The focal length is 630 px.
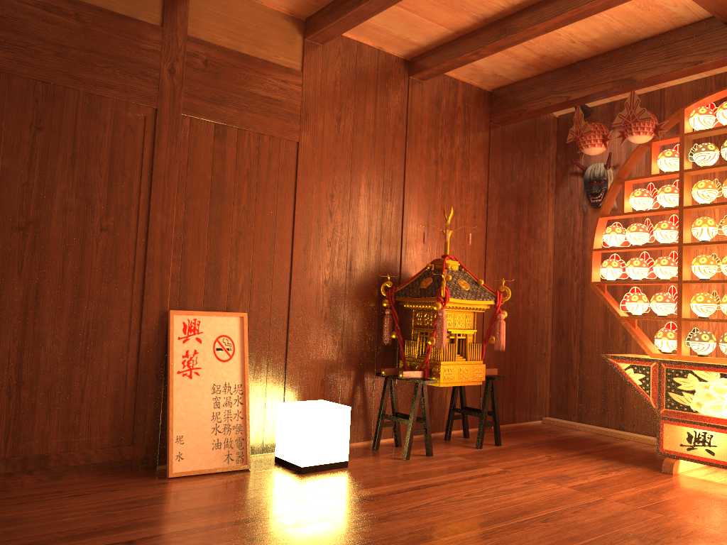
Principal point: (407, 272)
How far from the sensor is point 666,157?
381 cm

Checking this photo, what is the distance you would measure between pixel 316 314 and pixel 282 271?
34 cm

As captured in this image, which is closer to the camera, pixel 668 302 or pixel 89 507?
pixel 89 507

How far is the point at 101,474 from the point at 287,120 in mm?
2077

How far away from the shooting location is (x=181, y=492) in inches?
107

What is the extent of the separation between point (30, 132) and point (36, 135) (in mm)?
24

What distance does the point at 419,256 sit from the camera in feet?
13.9

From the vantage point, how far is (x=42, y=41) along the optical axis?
2.82 meters

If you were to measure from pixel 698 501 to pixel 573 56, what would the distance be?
274 centimetres

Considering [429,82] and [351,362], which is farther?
[429,82]

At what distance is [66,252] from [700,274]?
3.34m

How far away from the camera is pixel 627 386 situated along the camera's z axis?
4.59 m

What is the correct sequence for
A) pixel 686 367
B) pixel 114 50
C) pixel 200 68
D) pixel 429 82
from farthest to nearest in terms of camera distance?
pixel 429 82 > pixel 686 367 > pixel 200 68 > pixel 114 50

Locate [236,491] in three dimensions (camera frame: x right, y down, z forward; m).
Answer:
(-0.76, 0.97, 2.79)

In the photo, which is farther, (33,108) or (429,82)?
(429,82)

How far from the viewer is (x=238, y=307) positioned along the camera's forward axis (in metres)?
3.40

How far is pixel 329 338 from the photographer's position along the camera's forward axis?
376 cm

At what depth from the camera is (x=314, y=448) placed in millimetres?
3166

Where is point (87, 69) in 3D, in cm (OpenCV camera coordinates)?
(-150, -95, 294)

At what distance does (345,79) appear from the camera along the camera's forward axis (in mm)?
3884

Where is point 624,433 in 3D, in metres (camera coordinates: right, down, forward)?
(1.54, 1.14, 4.47)

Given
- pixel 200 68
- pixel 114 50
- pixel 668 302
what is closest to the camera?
pixel 114 50

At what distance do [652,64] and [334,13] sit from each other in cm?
189
